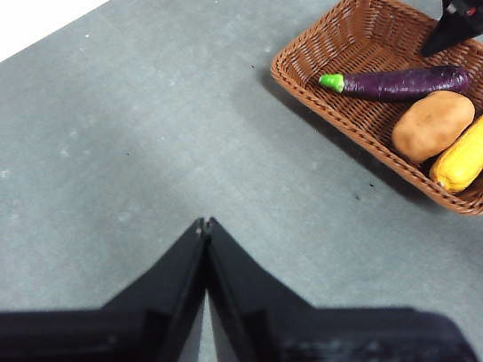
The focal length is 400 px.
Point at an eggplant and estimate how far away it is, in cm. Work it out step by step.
Position in the image: (403, 82)
Edge pixels: (393, 71), (395, 101)
Size in pixels = √((395 − 393)² + (101 − 71)²) = 30 px
Actual size ≈ 3.9 cm
Distance = focal length × actual size / size in pixels = 400 × 3.9 / 30 = 52.0 cm
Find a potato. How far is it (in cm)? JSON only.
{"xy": [432, 125], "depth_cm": 46.9}
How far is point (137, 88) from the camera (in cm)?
61.6
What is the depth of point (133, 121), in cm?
58.3
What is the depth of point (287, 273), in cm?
44.4
